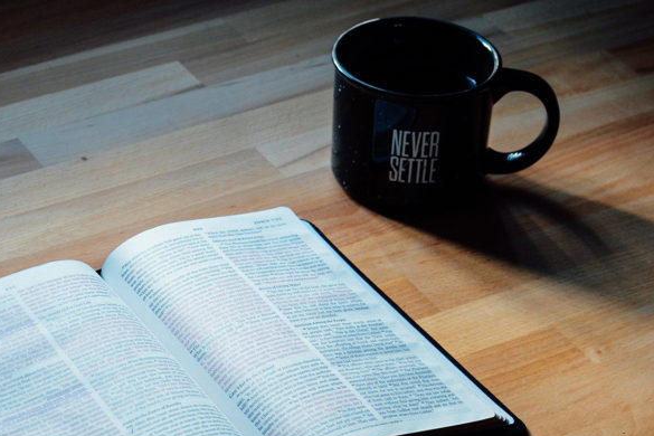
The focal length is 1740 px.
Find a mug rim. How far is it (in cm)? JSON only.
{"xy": [422, 20], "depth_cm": 94.3}
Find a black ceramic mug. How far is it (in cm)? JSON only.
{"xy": [423, 113], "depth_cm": 90.2}
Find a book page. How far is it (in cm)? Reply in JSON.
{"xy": [292, 335], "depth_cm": 84.1}
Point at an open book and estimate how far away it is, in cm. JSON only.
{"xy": [144, 400], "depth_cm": 79.3}
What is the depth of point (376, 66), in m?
0.955
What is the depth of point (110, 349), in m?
0.816
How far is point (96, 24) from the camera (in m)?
1.166
